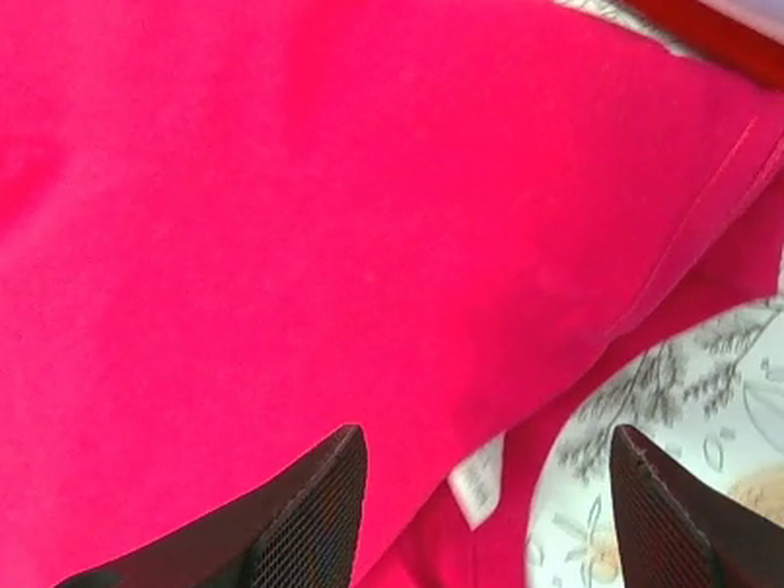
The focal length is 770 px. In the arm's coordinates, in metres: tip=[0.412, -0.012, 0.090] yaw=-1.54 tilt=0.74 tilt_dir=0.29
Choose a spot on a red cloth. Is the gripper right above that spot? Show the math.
Red cloth: at (248, 170)
Where the gripper would land: (536, 382)
Gap right in the image ≈ -0.086 m
Gap up in the image ≈ 0.057 m
Image right, in the arm's axes = (cos(yaw), sin(yaw)) = (cos(-1.54), sin(-1.54)) = (0.031, -1.000)
Image up, in the arm's axes = (-sin(yaw), cos(yaw)) = (1.000, 0.031)
Move = gap right · image right + gap up · image up = -0.086 · (0.031, -1.000) + 0.057 · (1.000, 0.031) = (0.054, 0.088) m
Target = tip + move = (0.412, -0.012) + (0.054, 0.088) = (0.466, 0.076) m
Length of the move = √(0.054² + 0.088²) = 0.103 m
Lined up (within 0.02 m)? 0.103 ≥ 0.02, so no
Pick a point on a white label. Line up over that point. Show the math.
White label: at (477, 479)
Where the gripper would land: (536, 382)
Gap right in the image ≈ -0.016 m
Gap up in the image ≈ -0.027 m
Image right, in the arm's axes = (cos(yaw), sin(yaw)) = (cos(-1.54), sin(-1.54)) = (0.031, -1.000)
Image up, in the arm's axes = (-sin(yaw), cos(yaw)) = (1.000, 0.031)
Move = gap right · image right + gap up · image up = -0.016 · (0.031, -1.000) + (-0.027) · (1.000, 0.031) = (-0.027, 0.015) m
Target = tip + move = (0.412, -0.012) + (-0.027, 0.015) = (0.385, 0.003) m
Length of the move = √((-0.027)² + 0.015²) = 0.031 m
Lined up to begin with (within 0.02 m)? 0.031 ≥ 0.02, so no
